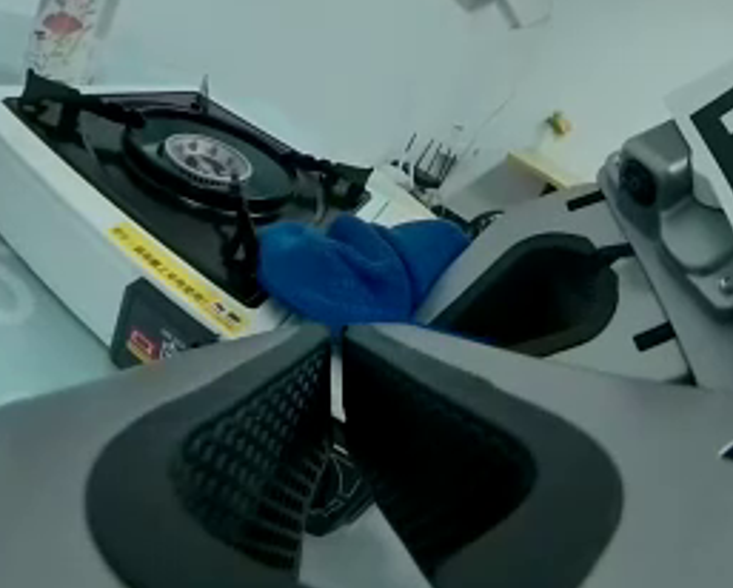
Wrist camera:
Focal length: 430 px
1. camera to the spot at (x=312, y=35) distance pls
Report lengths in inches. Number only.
44.1
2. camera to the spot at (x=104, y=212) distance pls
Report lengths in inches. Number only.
7.4
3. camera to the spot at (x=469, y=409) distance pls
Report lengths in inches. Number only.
3.1
